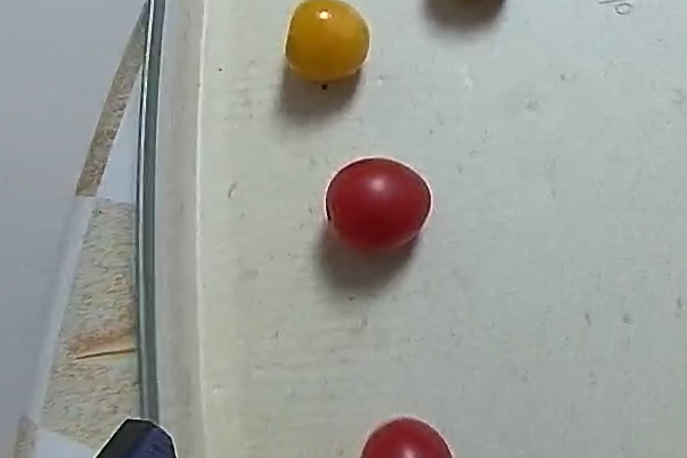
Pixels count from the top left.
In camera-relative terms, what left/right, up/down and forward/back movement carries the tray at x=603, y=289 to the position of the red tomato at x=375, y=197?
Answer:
0.056 meters left / 0.022 meters up / 0.016 meters back.
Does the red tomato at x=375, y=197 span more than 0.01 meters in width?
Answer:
Yes.
